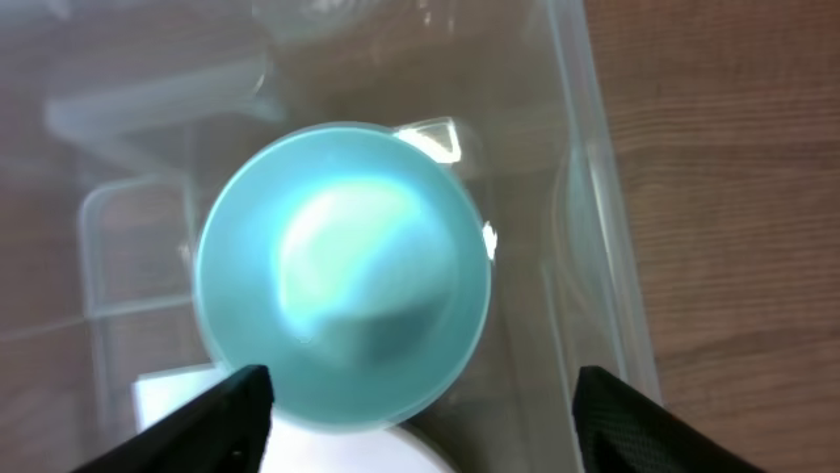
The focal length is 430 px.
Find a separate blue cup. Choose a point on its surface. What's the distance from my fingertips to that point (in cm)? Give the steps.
Where the fingertips would meet: pixel (415, 391), depth ≈ 9.5 cm
Separate blue cup: pixel (343, 283), depth ≈ 21.3 cm
Ahead = object depth - fingertip depth = 21.3 - 9.5 = 11.8 cm
Right of the fingertips ≈ -3.6 cm
Down from the fingertips ≈ -1.1 cm
Straight-line distance = √(ahead² + right² + down²) = √(11.8² + (-3.6)² + (-1.1)²) = 12.4 cm
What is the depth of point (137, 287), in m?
0.254
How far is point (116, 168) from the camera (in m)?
0.261
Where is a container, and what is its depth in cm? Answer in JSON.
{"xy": [152, 87], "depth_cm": 26.3}
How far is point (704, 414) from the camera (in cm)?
21.9
